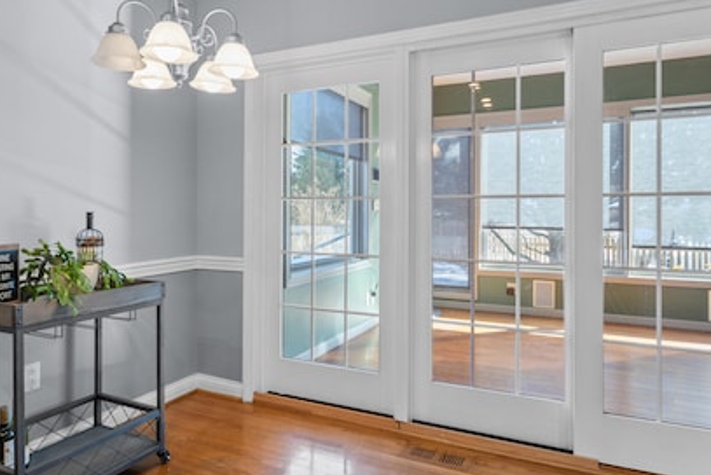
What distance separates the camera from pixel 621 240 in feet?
7.83

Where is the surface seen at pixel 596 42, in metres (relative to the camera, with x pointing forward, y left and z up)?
(2.35, -1.08, 0.88)

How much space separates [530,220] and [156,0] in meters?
2.43

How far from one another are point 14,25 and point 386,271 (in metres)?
2.12

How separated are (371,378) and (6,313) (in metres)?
1.82

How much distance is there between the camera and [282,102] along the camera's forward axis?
10.1ft

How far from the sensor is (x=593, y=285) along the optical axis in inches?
95.0

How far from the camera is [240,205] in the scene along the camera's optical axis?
3.14 m

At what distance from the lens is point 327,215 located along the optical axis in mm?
2983

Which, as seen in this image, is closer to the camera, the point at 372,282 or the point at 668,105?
the point at 668,105

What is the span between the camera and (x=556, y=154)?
2.50 metres

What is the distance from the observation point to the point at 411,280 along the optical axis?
2784 mm

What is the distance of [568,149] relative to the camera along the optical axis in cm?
247

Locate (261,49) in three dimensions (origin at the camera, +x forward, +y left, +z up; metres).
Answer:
(3.05, 0.58, 1.14)

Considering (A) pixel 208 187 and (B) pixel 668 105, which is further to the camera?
(A) pixel 208 187

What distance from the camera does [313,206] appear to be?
119 inches

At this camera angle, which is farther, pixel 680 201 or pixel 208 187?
pixel 208 187

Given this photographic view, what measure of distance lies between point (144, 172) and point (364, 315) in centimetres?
150

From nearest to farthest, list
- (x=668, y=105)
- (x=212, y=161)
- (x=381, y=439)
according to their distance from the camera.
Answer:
(x=668, y=105) < (x=381, y=439) < (x=212, y=161)

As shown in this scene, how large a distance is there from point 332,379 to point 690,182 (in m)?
2.01

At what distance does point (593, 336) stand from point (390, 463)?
1.09 m

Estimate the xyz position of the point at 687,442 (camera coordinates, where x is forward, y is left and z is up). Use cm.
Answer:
(229, -138, -86)

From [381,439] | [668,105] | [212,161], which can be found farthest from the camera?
[212,161]
